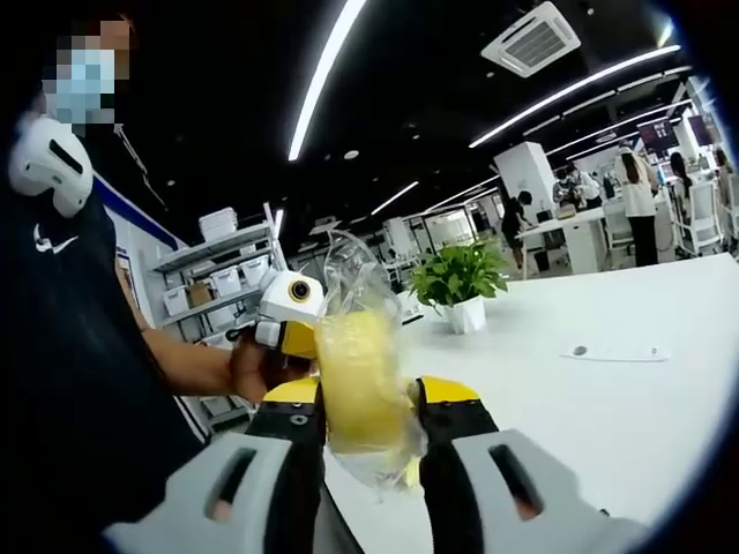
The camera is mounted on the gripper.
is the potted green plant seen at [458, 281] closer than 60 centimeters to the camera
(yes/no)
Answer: No.
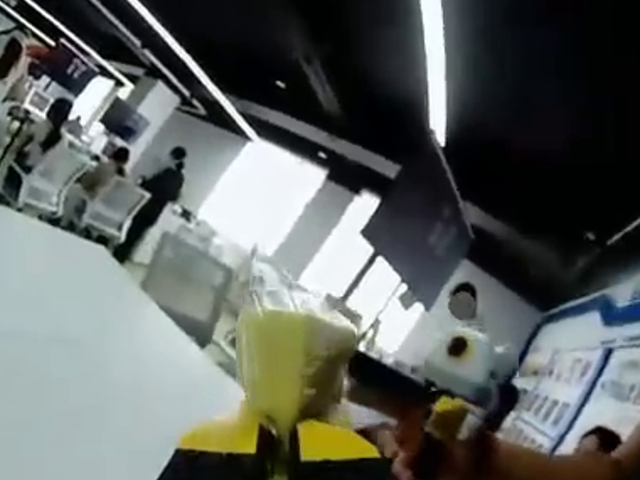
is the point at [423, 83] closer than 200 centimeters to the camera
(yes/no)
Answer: No.
